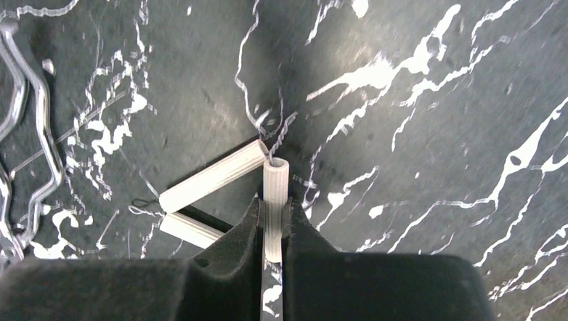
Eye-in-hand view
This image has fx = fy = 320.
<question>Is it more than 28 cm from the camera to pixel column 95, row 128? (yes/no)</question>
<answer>No.</answer>
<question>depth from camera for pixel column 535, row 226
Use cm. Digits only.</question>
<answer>15.1</answer>
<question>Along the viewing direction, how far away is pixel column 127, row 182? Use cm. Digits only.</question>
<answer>15.1</answer>
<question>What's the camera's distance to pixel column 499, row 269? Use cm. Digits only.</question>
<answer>16.3</answer>
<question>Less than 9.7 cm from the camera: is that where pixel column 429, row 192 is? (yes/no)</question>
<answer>No.</answer>
